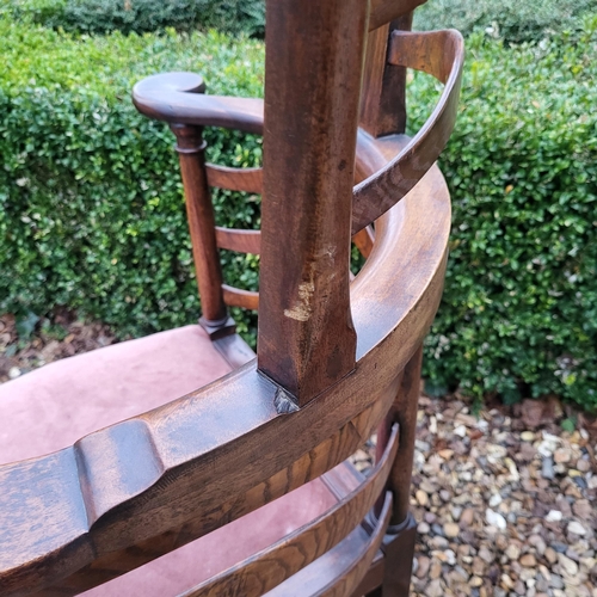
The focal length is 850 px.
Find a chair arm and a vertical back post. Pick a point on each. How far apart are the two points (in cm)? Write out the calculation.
Chair arm: pixel (195, 103), depth ≈ 102.9 cm
Vertical back post: pixel (383, 84), depth ≈ 87.2 cm
Offset across the image ≈ 21.4 cm
Depth offset = 102.9 - 87.2 = 15.7 cm
Distance = √(offset across the image² + depth offset²) = √(21.4² + 15.7²) = 26.5 cm
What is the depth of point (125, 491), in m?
0.563
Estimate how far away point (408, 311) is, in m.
0.653
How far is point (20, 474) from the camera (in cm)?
57.0
